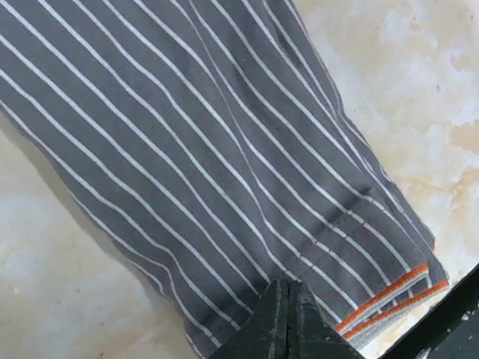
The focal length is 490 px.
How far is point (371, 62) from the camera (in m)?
0.178
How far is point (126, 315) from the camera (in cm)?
14.6
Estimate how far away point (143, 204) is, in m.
0.143
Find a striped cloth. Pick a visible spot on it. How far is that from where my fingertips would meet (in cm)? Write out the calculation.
Where the fingertips would meet: at (287, 294), depth ≈ 14.9 cm
Striped cloth: at (143, 62), depth ≈ 14.2 cm
Forward = object depth - fingertip depth = 14.2 - 14.9 = -0.7 cm
Right of the fingertips ≈ -4.2 cm
Down from the fingertips ≈ -6.8 cm
Total distance = √(forward² + right² + down²) = √((-0.7)² + (-4.2)² + (-6.8)²) = 8.0 cm
